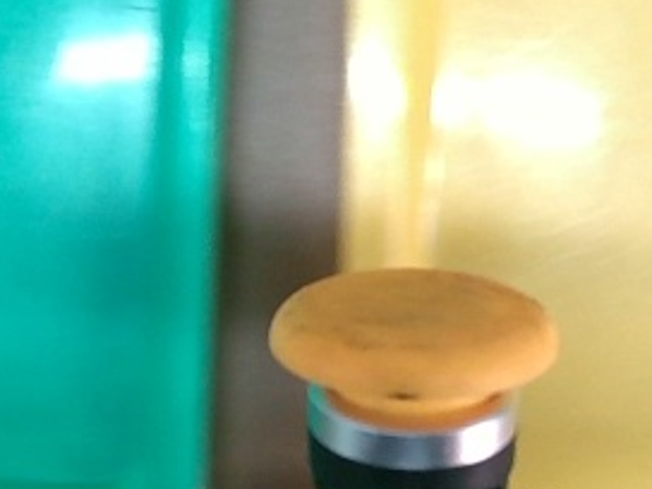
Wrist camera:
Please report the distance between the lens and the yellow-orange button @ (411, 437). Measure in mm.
The camera is 123 mm from the yellow-orange button @ (411, 437).
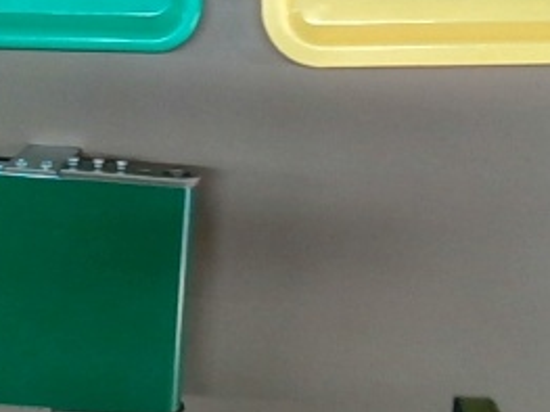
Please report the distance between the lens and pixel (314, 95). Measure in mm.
The camera is 532 mm from pixel (314, 95).
